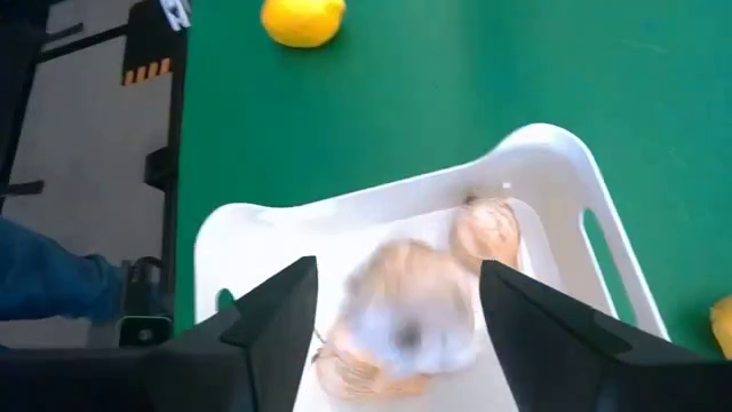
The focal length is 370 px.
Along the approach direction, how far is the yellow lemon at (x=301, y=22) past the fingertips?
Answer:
About 8.9 inches
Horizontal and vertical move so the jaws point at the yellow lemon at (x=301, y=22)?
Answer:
Left 2.5 inches, up 3.5 inches
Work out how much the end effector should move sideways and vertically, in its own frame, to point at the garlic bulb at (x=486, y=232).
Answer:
Right 2.1 inches, down 1.1 inches
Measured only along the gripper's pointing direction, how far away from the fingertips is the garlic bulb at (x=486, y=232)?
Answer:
About 3.4 inches
